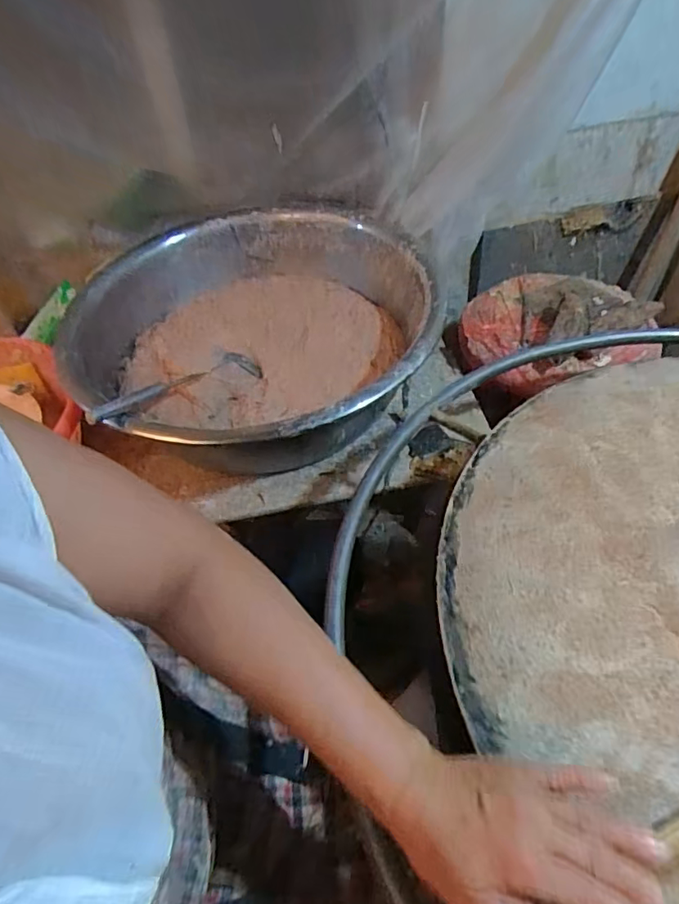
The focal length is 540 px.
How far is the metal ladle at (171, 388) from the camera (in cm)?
83.0
